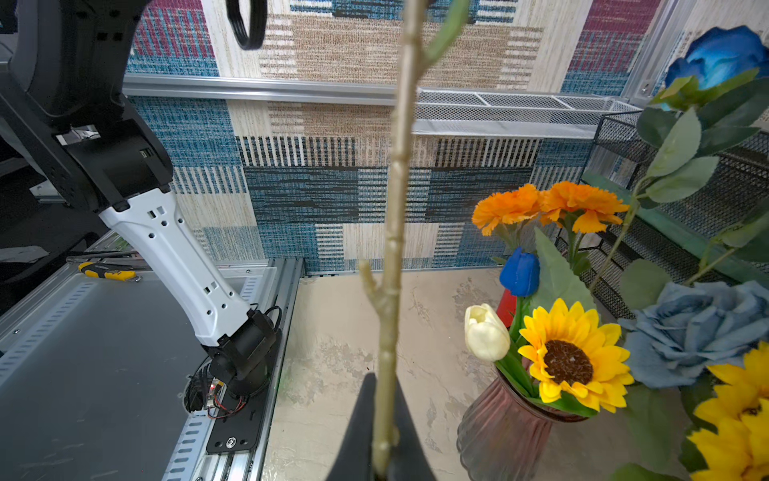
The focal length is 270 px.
(1) Do you know how wide the pale cream-yellow tulip at [484, 336] is?
Solution: 3.2 centimeters
